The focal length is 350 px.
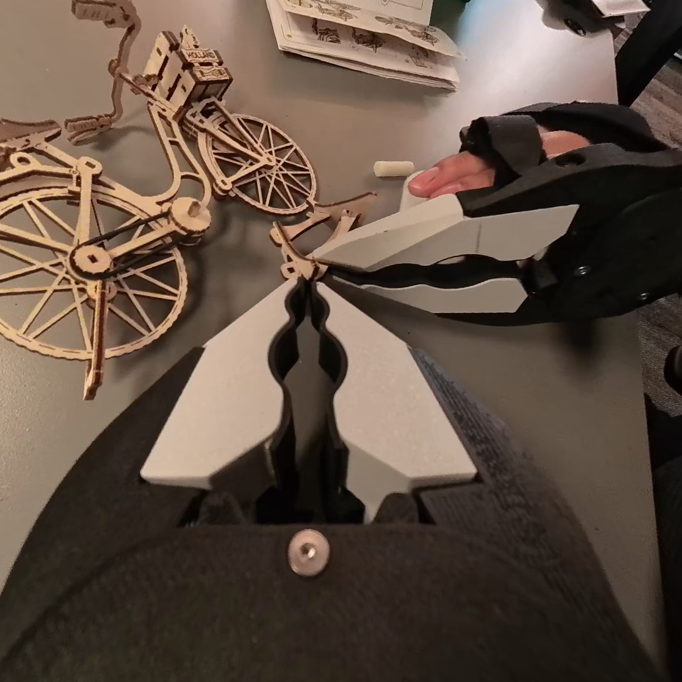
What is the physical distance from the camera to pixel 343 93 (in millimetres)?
247

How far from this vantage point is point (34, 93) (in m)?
0.159

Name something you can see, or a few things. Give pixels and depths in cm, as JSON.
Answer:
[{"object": "black fingerless glove", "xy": [525, 137], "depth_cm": 13.8}, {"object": "silver screw", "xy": [308, 552], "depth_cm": 5.4}]

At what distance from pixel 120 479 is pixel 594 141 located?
0.212m

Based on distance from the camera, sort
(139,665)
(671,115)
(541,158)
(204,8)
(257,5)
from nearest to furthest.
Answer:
(139,665) → (541,158) → (204,8) → (257,5) → (671,115)

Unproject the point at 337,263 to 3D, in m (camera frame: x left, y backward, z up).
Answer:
(0.002, -0.153, 0.035)

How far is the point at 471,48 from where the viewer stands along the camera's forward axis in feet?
1.125

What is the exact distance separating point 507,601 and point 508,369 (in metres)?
0.174

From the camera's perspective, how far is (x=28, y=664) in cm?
4.0

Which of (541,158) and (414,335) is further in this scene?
(414,335)

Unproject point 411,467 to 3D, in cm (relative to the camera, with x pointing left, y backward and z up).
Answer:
(-1.3, -6.9, -2.4)

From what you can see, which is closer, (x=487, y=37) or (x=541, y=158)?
(x=541, y=158)

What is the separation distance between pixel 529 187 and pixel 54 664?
159 mm

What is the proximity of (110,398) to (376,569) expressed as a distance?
0.124 meters

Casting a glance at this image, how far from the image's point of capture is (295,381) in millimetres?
160

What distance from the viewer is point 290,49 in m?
0.235

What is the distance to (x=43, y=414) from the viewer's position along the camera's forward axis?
0.120 m

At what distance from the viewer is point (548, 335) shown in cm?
22.9
